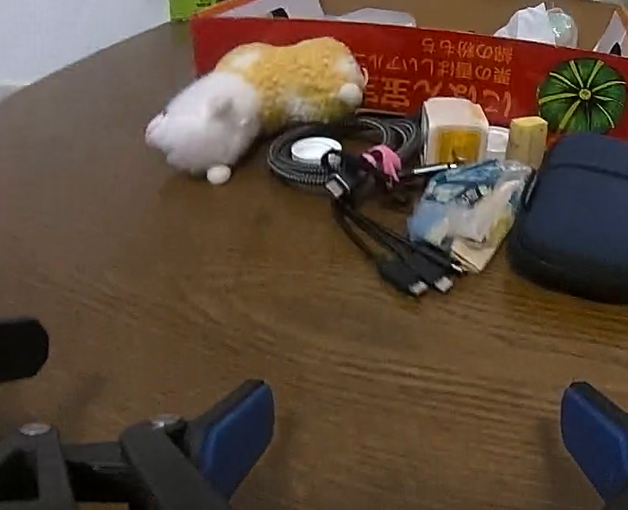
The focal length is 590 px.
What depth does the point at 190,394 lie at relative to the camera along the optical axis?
0.207m

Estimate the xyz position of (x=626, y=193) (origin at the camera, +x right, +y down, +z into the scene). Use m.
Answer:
(0.145, -0.029, 0.249)

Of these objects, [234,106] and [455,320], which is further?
[234,106]

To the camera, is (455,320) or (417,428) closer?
(417,428)

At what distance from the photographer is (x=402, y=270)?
249mm

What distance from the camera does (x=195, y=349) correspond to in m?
0.225

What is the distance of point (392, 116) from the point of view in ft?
1.295

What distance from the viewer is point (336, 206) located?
0.992 feet

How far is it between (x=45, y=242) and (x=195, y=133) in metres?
0.102

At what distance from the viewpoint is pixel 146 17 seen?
88.7 cm

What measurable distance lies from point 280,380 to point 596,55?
0.265m

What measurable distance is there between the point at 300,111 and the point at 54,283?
0.176 meters

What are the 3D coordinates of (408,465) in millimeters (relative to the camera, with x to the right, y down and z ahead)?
(28, 66, 176)

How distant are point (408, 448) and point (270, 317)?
0.083 m

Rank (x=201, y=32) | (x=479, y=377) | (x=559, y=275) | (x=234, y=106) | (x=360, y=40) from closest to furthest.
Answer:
(x=479, y=377) < (x=559, y=275) < (x=234, y=106) < (x=360, y=40) < (x=201, y=32)

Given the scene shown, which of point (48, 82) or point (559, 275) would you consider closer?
point (559, 275)

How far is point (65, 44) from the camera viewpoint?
99.1cm

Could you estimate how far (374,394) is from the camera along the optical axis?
0.202m

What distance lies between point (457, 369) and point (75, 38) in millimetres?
1011

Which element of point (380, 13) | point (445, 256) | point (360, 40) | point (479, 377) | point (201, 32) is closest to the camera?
point (479, 377)

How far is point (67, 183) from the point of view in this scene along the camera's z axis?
35.5cm

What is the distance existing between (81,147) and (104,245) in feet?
0.472

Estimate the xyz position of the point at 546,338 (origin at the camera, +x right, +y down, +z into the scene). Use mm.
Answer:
(90, 33, 217)
